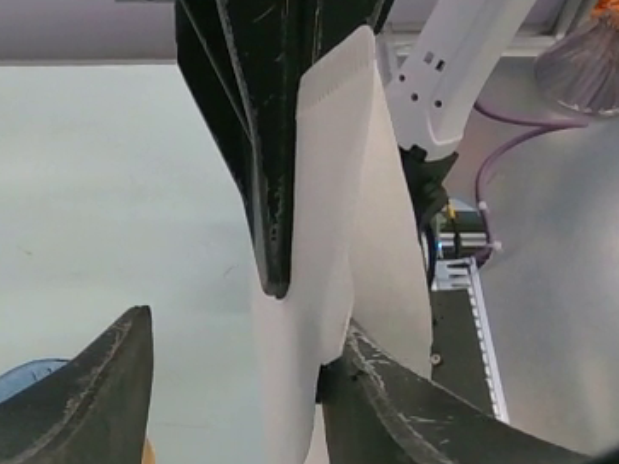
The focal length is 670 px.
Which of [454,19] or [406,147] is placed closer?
[454,19]

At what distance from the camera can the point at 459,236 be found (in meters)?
0.645

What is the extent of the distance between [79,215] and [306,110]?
0.545m

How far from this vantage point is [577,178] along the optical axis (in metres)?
0.710

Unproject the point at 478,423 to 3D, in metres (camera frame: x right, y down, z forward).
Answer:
(0.021, 0.024, 0.087)

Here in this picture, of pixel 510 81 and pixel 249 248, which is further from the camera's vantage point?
pixel 510 81

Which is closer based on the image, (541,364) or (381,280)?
(381,280)

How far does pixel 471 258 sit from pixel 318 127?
51.9 cm

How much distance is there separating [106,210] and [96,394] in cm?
58.4

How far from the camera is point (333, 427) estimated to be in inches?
4.95

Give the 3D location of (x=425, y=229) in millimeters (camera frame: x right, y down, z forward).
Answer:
(107, -2, 637)

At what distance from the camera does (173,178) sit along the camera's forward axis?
677 millimetres

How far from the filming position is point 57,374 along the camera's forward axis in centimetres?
10.1

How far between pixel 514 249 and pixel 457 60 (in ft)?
0.790

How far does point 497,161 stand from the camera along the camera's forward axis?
2.348 feet

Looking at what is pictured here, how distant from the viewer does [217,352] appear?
0.574 metres

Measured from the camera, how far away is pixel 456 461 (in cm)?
6.9

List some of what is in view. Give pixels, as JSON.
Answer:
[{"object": "dripper", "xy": [24, 382]}, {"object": "filter", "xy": [331, 289]}]
